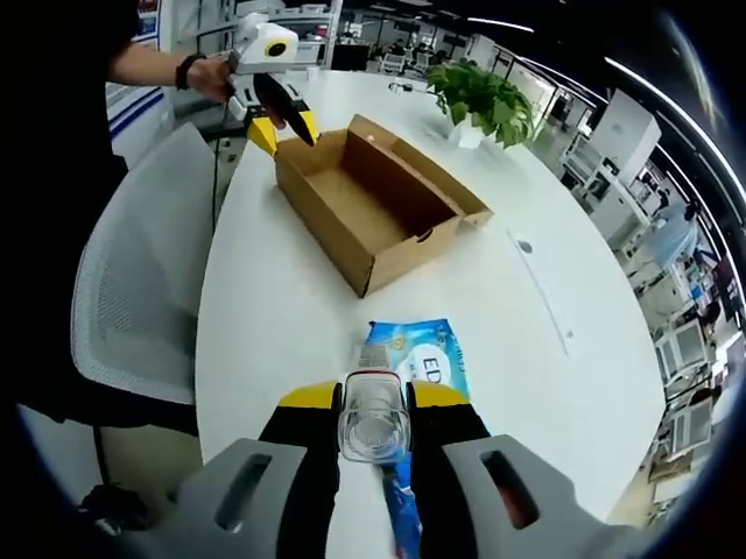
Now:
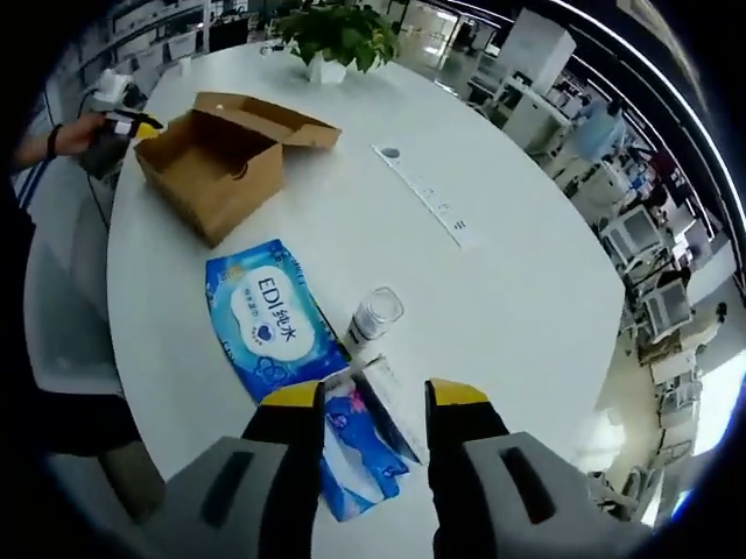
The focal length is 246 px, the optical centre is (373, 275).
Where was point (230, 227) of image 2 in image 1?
[384, 284]
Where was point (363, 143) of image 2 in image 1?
[502, 228]
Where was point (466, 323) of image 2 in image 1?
[557, 424]
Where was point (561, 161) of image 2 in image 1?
[635, 263]
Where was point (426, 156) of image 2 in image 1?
[550, 256]
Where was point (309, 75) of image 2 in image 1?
[447, 131]
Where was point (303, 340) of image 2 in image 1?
hidden
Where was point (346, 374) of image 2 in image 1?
hidden
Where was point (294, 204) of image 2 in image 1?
[447, 279]
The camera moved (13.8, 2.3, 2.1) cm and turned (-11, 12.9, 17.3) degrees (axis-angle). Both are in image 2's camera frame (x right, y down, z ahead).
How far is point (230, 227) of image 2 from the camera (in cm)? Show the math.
Match in image 1: (384, 284)
Lens distortion: too large to triangulate
Depth ≈ 30.2 cm
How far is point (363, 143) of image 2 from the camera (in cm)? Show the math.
Match in image 1: (502, 228)
Lens distortion: too large to triangulate
Depth ≈ 46.4 cm
